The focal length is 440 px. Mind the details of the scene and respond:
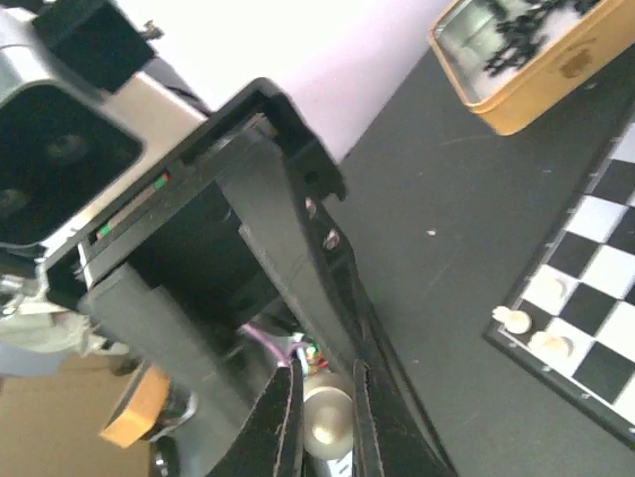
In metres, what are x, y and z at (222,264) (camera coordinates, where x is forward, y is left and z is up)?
(0.152, 0.033, -0.009)

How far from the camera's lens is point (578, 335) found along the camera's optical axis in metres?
0.312

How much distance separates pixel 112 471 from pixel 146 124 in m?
2.721

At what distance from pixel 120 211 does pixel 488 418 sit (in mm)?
332

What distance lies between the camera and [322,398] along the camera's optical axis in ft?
0.310

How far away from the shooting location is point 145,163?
14.4cm

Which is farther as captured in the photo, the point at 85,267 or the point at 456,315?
the point at 456,315

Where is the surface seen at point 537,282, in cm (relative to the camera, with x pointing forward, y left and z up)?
(35.2, -17.5, -3.5)

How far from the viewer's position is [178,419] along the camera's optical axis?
750 millimetres

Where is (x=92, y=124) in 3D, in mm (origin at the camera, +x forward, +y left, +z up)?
(91, 47, 24)

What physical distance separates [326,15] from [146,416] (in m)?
0.684

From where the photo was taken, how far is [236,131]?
14.2 centimetres

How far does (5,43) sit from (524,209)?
407mm

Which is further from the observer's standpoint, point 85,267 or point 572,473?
point 572,473

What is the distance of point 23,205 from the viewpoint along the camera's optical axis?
0.322ft

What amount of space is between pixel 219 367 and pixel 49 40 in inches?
3.14

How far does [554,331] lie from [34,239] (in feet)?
1.099

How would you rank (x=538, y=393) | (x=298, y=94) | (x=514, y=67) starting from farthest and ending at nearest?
(x=298, y=94)
(x=514, y=67)
(x=538, y=393)

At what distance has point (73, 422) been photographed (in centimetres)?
241.0

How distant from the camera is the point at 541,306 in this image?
34.1cm

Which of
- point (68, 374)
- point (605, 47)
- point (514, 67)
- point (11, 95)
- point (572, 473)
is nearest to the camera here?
point (11, 95)

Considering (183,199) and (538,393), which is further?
(538,393)

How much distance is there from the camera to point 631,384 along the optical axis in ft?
0.910
